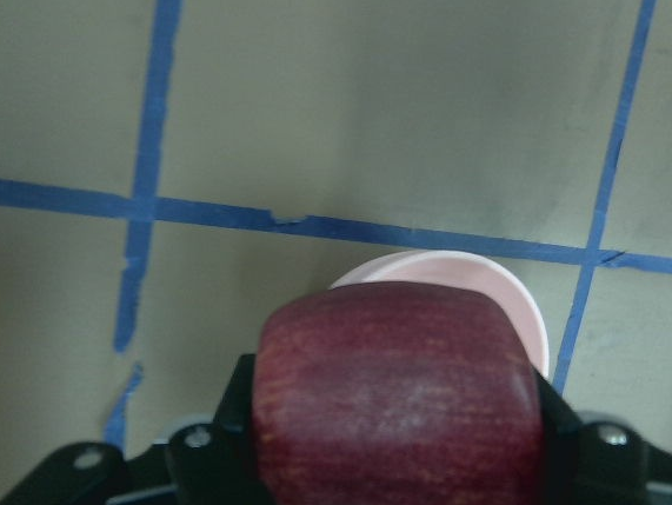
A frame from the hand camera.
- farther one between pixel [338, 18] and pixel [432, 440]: pixel [338, 18]
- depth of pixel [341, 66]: 24.3 cm
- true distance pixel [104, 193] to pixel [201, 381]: 9.3 cm
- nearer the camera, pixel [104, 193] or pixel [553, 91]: pixel [104, 193]
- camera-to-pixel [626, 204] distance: 31.5 cm
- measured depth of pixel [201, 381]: 25.2 cm
